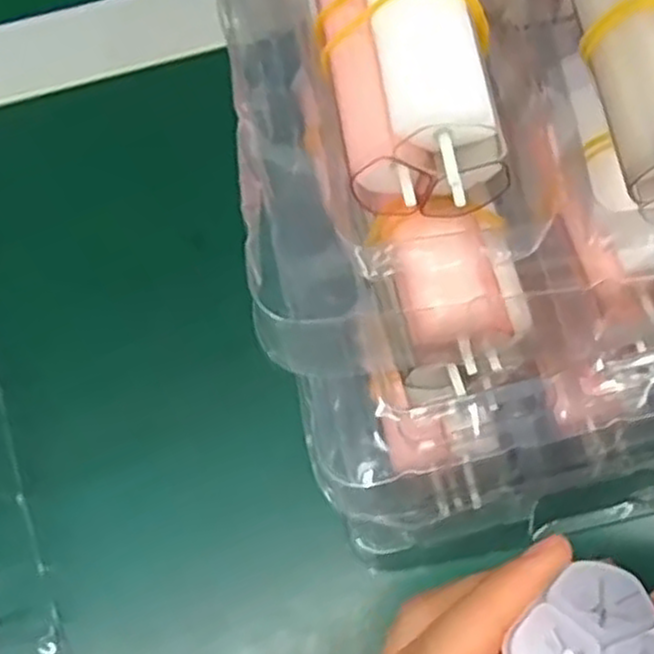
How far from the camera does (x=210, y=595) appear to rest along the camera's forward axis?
0.263m

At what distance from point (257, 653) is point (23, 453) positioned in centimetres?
10.4

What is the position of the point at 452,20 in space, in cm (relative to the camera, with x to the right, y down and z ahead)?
(2.7, -6.2, 15.9)

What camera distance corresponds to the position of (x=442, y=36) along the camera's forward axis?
0.159m

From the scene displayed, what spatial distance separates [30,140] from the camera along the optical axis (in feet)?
1.116

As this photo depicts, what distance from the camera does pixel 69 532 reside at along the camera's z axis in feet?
0.897

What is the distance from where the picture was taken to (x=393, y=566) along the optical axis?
0.842 feet

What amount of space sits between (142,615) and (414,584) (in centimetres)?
8.8

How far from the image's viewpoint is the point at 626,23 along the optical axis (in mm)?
160

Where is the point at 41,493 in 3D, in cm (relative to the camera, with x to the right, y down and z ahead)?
(-9.1, 5.6, 27.8)

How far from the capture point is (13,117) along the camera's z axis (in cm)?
34.3

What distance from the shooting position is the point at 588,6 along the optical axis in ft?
0.559

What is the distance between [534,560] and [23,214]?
245 millimetres

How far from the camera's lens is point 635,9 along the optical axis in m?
0.158

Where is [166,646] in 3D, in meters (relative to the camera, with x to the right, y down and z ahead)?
(-0.048, 0.102, 0.256)
